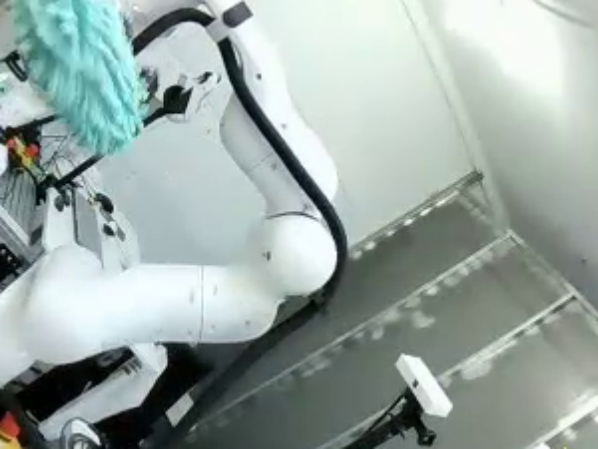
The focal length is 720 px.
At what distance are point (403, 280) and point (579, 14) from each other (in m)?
1.752

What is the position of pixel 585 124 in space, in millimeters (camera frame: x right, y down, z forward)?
(1096, -398, 2610)

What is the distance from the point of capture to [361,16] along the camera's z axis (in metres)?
3.264

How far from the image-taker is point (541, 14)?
253.6cm

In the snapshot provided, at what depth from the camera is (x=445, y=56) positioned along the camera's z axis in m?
3.399

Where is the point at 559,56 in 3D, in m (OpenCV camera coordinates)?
(0.987, -0.641, 2.570)

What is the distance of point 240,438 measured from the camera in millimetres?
3333

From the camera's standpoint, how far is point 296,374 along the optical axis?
3.509 m

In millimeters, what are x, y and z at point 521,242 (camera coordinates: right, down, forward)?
(1141, 67, 3596)

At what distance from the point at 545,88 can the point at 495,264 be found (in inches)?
45.47

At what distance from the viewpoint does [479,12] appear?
115.98 inches

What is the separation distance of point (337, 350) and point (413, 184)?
94.8 centimetres

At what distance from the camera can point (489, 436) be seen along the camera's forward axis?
10.003ft

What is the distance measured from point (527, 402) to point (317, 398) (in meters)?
0.993

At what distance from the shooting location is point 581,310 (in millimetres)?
3395

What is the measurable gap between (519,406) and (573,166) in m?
1.089

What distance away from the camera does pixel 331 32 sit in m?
3.260
